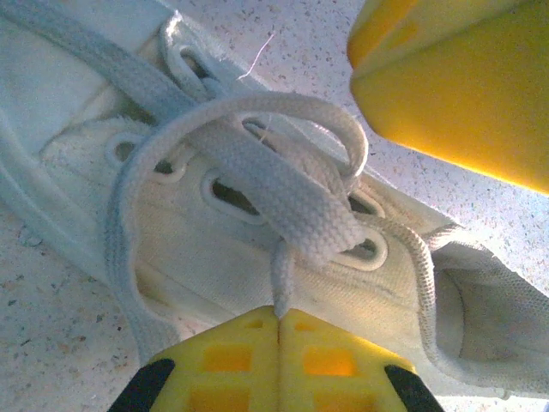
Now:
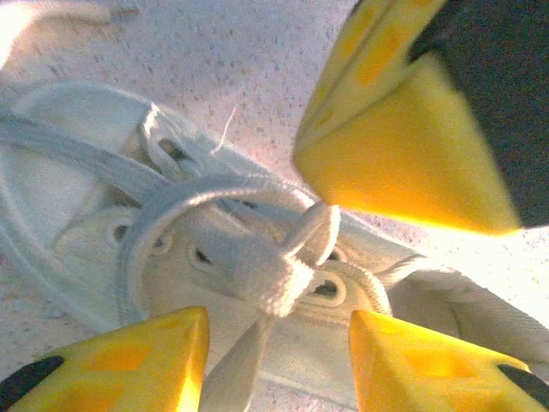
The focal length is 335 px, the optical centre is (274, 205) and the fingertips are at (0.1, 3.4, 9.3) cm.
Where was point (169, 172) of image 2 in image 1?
[190, 86]
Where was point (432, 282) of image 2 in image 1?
[457, 259]
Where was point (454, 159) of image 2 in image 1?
out of view
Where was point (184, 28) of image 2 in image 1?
out of view
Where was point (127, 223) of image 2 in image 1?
[133, 140]
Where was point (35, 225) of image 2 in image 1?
[21, 123]
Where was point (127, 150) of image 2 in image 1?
[143, 55]
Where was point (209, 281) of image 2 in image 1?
[223, 222]
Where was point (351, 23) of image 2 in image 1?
out of view
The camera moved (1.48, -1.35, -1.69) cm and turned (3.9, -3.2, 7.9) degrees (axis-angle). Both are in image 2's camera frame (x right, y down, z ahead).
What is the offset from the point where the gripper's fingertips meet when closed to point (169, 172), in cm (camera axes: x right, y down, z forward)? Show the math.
Match in image 1: (190, 86)
Lens distortion: small
Corrected for the turn = (190, 86) rotated by (-3.9, 3.2, -7.9) degrees = (198, 123)
Shift in y = 123 - 172 = -49 px
Pixels from centre = 123 - 205 = -82 px
Depth = (focal length * move down - pixels from centre * move ahead) / shift = (335 * (-1.35) - (-82) * (-1.69)) / (-49) = (-452.25 - 138.58) / (-49) = -590.83 / (-49) = 12.1 cm
Right of the camera = (x - centre x) * depth / focal length = (169 - 274) * 12.1 / 335 = -3.8 cm
Down from the camera = (y - centre y) * depth / focal length = (172 - 205) * 12.1 / 335 = -1.2 cm
From the fingertips = (right, down, depth) - fingertips = (-3.8, -1.2, 12.1) - (0.1, 3.4, 9.3) = (-3.9, -4.6, 2.8) cm
Is that point where the fingertips would close? no
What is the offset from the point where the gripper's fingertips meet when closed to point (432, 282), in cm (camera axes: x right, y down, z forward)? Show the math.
Match in image 1: (457, 259)
Lens distortion: small
Corrected for the turn = (457, 259) rotated by (-3.9, 3.2, -7.9) degrees = (492, 257)
Shift in x = 492 - 432 = 60 px
Pixels from centre = 492 - 274 = 218 px
Depth = (focal length * move right - pixels from centre * move ahead) / shift = (335 * 1.48 - 218 * (-1.69)) / 60 = (495.8 - (-368.42)) / 60 = 864.22 / 60 = 14.4 cm
Right of the camera = (x - centre x) * depth / focal length = (432 - 274) * 14.4 / 335 = 6.8 cm
Down from the camera = (y - centre y) * depth / focal length = (282 - 205) * 14.4 / 335 = 3.3 cm
From the fingertips = (right, down, depth) - fingertips = (6.8, 3.3, 14.4) - (0.1, 3.4, 9.3) = (6.7, -0.1, 5.1) cm
Is that point where the fingertips would close? no
